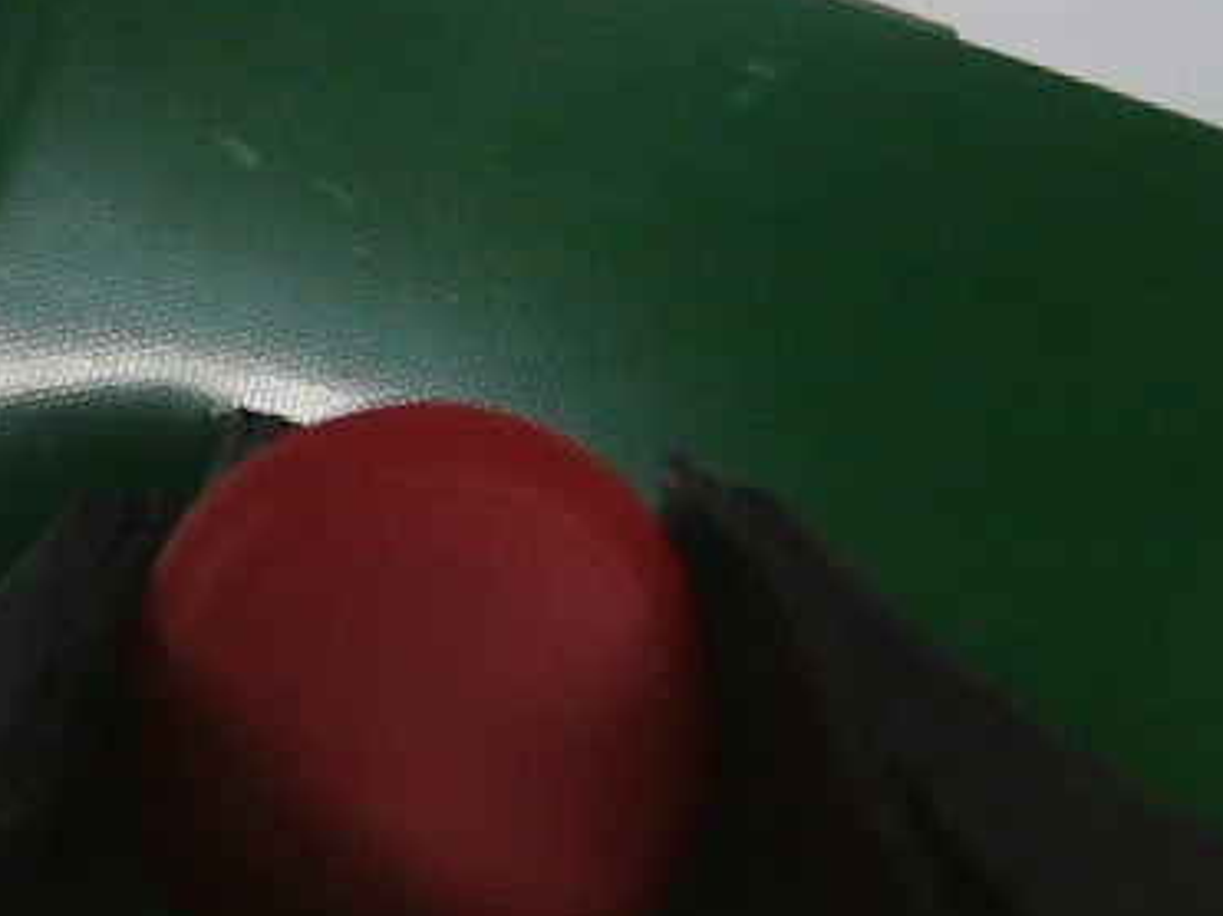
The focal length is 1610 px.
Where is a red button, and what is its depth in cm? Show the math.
Position in the image: (417, 739)
Opposite edges: (133, 721), (700, 721)
Span in pixels = 700 - 133 = 567 px
True span ≈ 3.8 cm
Distance from the camera = focal length · true span / span in pixels = 1610 · 3.8 / 567 = 10.8 cm
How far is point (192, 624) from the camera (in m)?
0.11
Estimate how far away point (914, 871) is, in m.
0.08
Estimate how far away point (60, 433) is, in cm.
17.1
